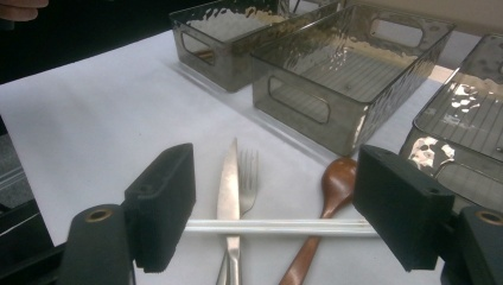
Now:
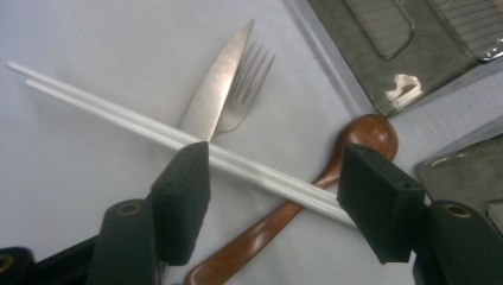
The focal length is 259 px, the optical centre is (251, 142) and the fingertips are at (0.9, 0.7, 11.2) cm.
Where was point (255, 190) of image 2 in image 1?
[284, 238]
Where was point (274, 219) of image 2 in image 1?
[304, 251]
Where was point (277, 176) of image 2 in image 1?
[294, 222]
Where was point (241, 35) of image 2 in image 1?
[232, 148]
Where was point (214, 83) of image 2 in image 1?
[227, 183]
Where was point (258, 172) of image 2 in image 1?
[279, 224]
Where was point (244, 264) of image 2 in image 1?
out of view
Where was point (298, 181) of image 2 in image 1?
[310, 220]
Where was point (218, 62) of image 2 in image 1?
[225, 169]
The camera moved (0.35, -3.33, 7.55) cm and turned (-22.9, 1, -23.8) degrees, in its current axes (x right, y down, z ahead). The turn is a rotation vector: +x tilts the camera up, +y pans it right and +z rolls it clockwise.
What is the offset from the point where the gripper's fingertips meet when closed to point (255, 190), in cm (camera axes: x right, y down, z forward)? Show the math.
Match in image 1: (284, 238)
Lens distortion: small
Without the rotation = (284, 238) rotated by (22.9, -1, 23.8) degrees = (259, 137)
Disparity in y = 137 − 190 = -53 px
Pixels from centre = 137 − 142 = -5 px
Depth = (focal length × move down − pixels from centre × move ahead) / disparity = (259 × (-3.33) − (-5) × 7.55) / (-53) = (-862.47 − (-37.75)) / (-53) = -824.72 / (-53) = 15.6 cm
Right of the camera = (x − centre x) × depth / focal length = (255 − 251) × 15.6 / 259 = 0.2 cm
Down from the camera = (y − centre y) × depth / focal length = (190 − 142) × 15.6 / 259 = 2.9 cm
From the fingertips = (right, down, depth) − fingertips = (0.2, 2.9, 15.6) − (0.9, 0.7, 11.2) = (-0.7, 2.2, 4.4) cm
Is that point where the fingertips would close? no
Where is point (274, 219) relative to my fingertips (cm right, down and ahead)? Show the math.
Match in image 1: (304, 251)
Lens distortion: small
Without the rotation = (304, 251) rotated by (22.9, -1, 23.8) degrees = (271, 154)
Disparity in y = 154 − 219 = -65 px
Pixels from centre = 154 − 142 = 12 px
Depth = (focal length × move down − pixels from centre × move ahead) / disparity = (259 × (-3.33) − 12 × 7.55) / (-65) = (-862.47 − 90.6) / (-65) = -953.07 / (-65) = 14.7 cm
Right of the camera = (x − centre x) × depth / focal length = (274 − 251) × 14.7 / 259 = 1.3 cm
Down from the camera = (y − centre y) × depth / focal length = (219 − 142) × 14.7 / 259 = 4.4 cm
From the fingertips = (right, down, depth) − fingertips = (1.3, 4.4, 14.7) − (0.9, 0.7, 11.2) = (0.4, 3.7, 3.5) cm
Is that point where the fingertips would close? no
